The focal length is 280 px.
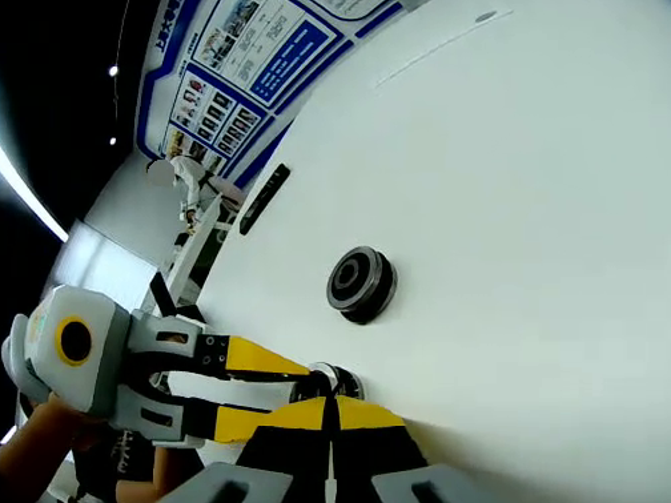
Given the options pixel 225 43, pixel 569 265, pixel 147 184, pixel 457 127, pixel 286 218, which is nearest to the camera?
pixel 569 265

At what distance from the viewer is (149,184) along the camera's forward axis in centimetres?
349.1

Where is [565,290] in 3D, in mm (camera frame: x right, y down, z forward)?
(89, 14, 82)

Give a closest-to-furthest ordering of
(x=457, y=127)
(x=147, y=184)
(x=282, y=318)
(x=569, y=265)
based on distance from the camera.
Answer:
1. (x=569, y=265)
2. (x=457, y=127)
3. (x=282, y=318)
4. (x=147, y=184)

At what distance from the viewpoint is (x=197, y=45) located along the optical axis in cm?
183.3

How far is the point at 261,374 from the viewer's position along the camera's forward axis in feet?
0.440

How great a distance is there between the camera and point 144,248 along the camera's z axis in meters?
3.325

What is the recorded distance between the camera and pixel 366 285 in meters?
0.149

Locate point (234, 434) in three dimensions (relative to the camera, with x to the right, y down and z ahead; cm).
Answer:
(-4.9, 8.9, 11.0)

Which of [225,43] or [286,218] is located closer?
[286,218]

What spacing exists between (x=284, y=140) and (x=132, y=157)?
413.6cm

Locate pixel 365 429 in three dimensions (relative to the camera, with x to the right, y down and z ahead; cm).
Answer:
(1.0, 5.9, 8.0)

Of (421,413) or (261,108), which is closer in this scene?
(421,413)

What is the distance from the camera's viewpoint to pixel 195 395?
32.1cm

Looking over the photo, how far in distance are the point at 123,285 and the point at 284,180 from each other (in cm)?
384.2

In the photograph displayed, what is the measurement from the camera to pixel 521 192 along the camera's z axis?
4.70 inches

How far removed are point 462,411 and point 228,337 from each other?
124 millimetres

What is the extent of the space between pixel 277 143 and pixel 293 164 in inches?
100.31

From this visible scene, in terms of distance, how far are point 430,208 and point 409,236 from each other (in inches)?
0.89

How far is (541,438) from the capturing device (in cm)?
6.0

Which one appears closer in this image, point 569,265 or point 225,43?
point 569,265

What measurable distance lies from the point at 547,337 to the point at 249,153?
334.8 cm

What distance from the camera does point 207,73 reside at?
2.124 meters
